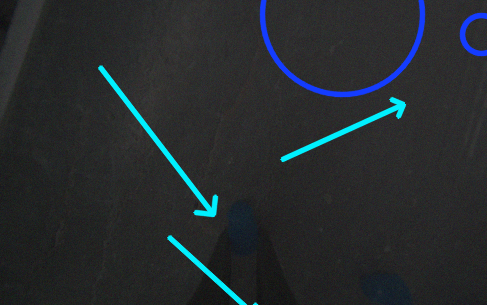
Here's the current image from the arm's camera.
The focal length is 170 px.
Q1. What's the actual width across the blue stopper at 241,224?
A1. 15 millimeters.

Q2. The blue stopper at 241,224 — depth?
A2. 84 millimeters.

